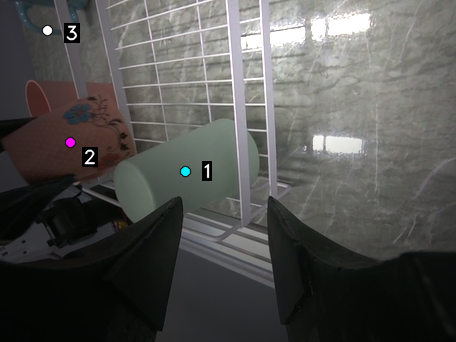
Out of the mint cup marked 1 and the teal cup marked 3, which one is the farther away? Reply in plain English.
The teal cup is more distant.
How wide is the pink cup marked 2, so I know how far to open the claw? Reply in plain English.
I'd put it at 7.3 cm.
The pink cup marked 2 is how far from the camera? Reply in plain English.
About 26.1 cm from the camera.
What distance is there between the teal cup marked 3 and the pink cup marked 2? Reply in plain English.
It comes to 30.8 cm.
